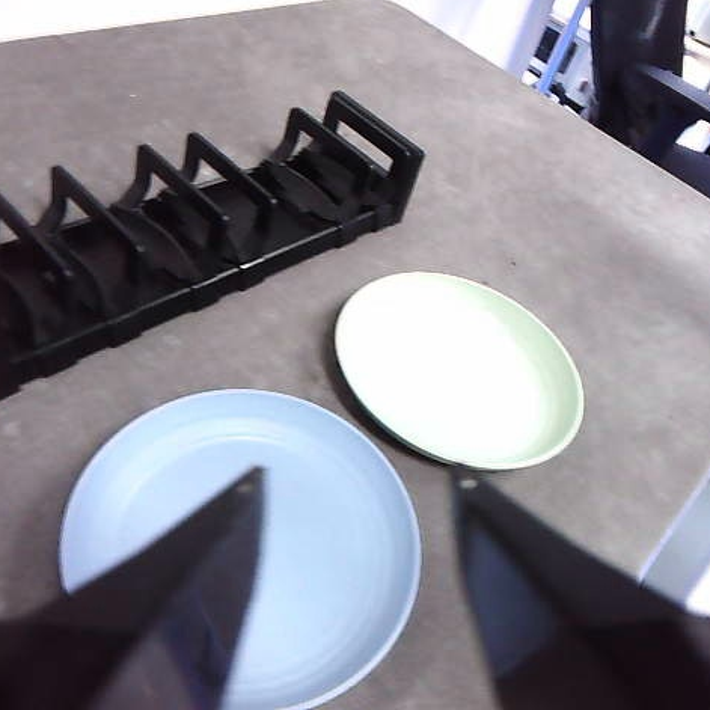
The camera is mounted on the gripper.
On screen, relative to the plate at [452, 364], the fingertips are lower.
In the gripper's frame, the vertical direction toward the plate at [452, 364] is down.
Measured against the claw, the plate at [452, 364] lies right.
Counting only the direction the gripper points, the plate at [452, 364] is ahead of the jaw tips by 40.3 cm.
